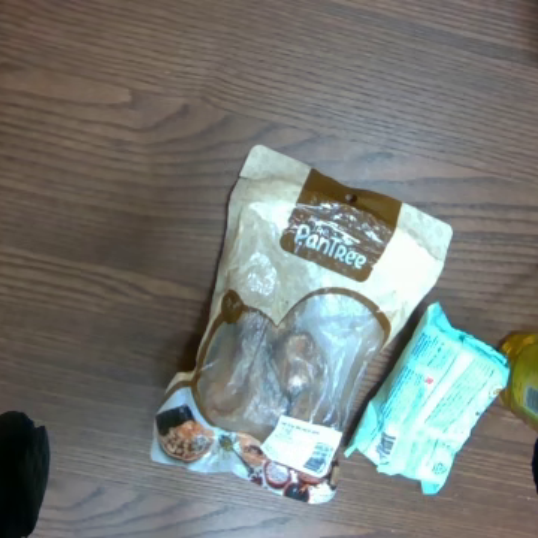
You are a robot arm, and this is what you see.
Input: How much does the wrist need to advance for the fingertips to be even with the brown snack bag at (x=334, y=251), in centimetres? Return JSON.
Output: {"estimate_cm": 24}
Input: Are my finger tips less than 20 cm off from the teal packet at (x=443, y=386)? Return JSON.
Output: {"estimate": false}
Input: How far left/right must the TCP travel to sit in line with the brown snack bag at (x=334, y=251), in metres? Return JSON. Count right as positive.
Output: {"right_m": 0.04}
